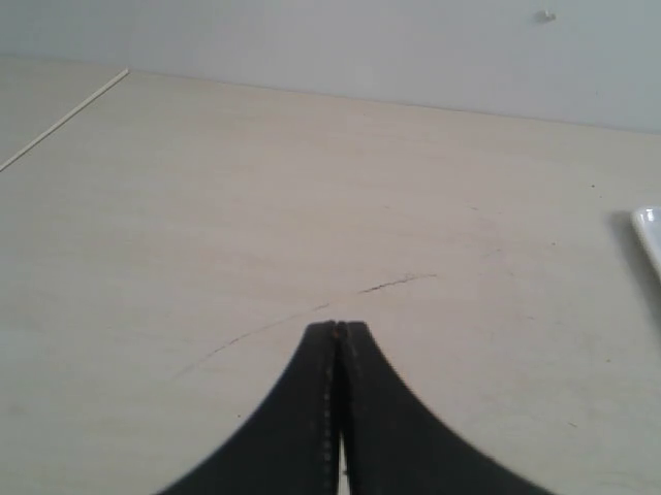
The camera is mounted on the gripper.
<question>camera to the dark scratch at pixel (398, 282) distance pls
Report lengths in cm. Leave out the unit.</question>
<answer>40</answer>
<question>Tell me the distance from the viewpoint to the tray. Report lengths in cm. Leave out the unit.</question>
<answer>49</answer>
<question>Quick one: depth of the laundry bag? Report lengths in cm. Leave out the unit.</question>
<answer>laundry bag not visible</answer>
